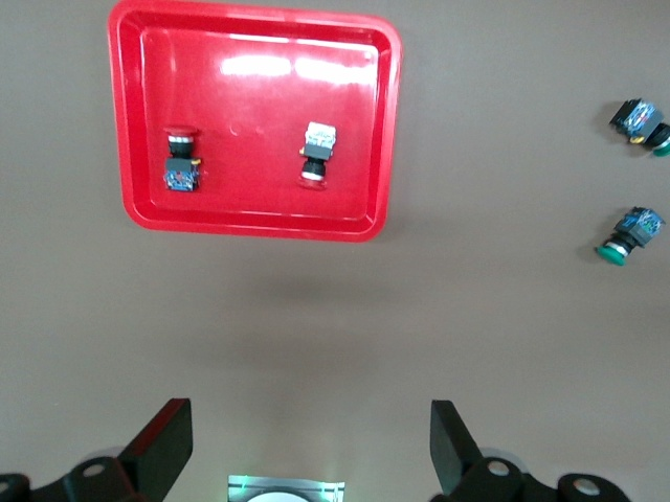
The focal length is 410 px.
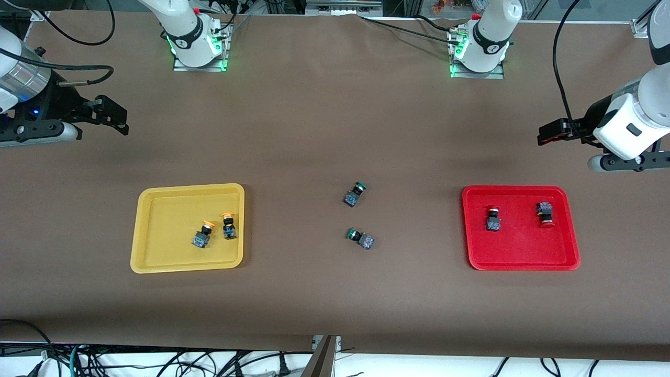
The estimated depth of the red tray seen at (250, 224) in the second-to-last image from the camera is 52.6 cm.
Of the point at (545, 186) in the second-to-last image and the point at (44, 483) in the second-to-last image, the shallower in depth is the point at (545, 186) in the second-to-last image.
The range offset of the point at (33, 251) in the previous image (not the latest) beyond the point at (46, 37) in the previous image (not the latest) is 7.6 cm.
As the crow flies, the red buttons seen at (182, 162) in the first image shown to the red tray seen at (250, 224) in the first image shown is 11.1 cm.
